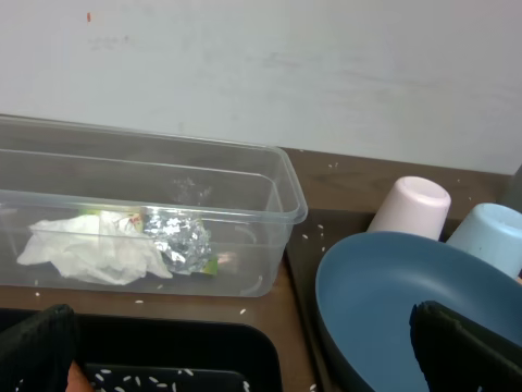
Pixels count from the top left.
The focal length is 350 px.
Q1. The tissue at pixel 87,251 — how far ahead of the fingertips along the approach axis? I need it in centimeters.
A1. 15.2 cm ahead.

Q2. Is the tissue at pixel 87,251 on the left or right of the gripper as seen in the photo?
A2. The answer is left.

